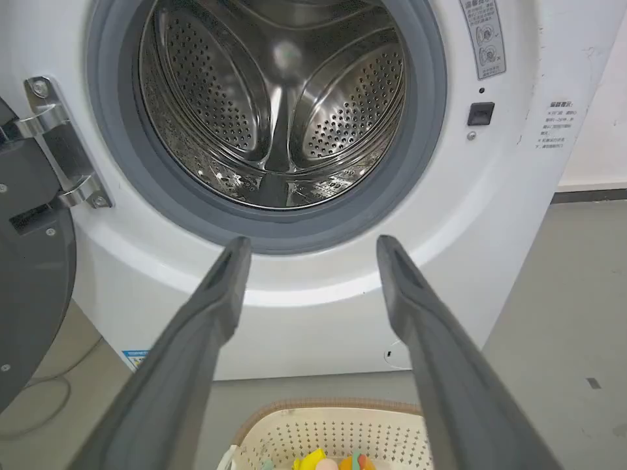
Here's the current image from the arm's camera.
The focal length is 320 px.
Q1. Depth ordering question: point 454,161 in front of point 313,107 relative to the camera? True or false?
A1. true

Q2. From this vantage point, how far off is point 612,450, in centimetres?
A2. 46.9 cm

Q3. From where this photo was taken, how far away is point 493,151, in centimetres?
A3. 32.7 cm

Q4. What's the distance to point 390,418 from the camera position, in centimetres?
A4. 42.3 cm

